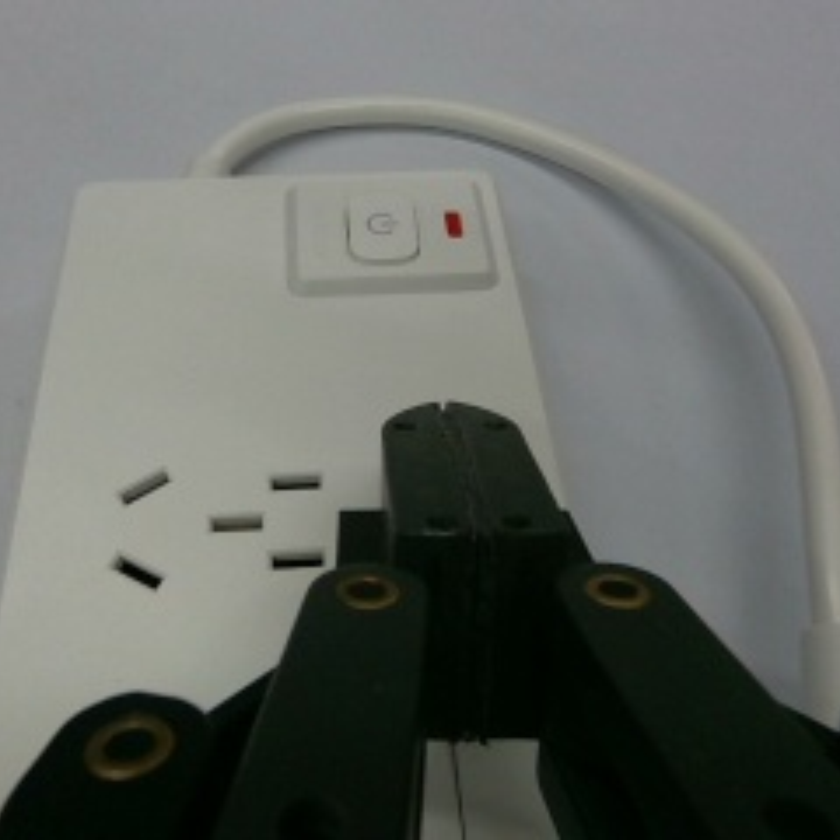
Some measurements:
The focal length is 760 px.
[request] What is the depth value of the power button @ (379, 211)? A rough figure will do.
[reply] 0.15 m
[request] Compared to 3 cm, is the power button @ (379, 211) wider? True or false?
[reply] false
